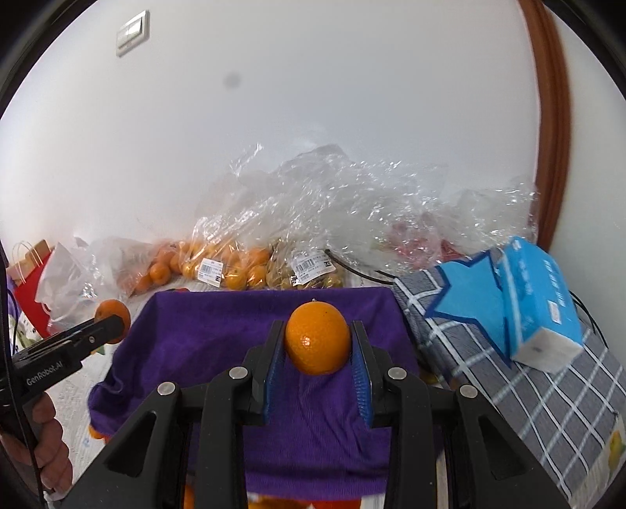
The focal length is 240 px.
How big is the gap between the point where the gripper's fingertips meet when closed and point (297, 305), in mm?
152

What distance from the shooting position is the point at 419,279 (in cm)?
24.8

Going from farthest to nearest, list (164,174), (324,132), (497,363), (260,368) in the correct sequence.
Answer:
1. (164,174)
2. (324,132)
3. (497,363)
4. (260,368)

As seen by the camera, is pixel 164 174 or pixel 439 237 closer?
pixel 439 237

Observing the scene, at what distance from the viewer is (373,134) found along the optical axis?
33.2 cm

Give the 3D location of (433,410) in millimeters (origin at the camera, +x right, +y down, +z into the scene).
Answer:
(39, 48, 64)

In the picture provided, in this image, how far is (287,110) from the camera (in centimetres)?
31.5

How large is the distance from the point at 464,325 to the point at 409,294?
67mm

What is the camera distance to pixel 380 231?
0.350m

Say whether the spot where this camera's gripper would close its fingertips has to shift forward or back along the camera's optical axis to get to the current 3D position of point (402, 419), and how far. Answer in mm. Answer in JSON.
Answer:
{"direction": "back", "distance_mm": 72}

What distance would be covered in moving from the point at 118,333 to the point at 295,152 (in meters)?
0.342

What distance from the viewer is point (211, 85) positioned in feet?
0.927

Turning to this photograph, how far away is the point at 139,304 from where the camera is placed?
1.088 feet

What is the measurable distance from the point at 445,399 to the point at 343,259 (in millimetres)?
261

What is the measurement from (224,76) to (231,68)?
0.017 metres

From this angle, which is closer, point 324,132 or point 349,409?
point 349,409

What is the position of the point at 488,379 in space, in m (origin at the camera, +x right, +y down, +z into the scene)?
(0.144, 0.095, 0.148)

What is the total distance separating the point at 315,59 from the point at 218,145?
8.34 inches

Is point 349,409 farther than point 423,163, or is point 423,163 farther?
point 423,163

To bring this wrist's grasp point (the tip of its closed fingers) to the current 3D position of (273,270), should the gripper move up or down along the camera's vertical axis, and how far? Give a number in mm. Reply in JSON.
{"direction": "up", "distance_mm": 31}

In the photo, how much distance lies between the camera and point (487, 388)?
0.459ft

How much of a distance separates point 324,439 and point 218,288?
0.862ft

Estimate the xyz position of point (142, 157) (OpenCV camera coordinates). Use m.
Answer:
(-0.343, -0.213, 0.344)

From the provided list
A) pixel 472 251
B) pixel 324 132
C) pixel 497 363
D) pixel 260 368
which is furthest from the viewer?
pixel 324 132

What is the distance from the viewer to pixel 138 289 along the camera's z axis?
343 mm

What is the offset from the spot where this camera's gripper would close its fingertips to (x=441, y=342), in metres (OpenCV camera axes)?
(0.109, 0.031, 0.056)

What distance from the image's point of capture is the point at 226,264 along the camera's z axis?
0.347m
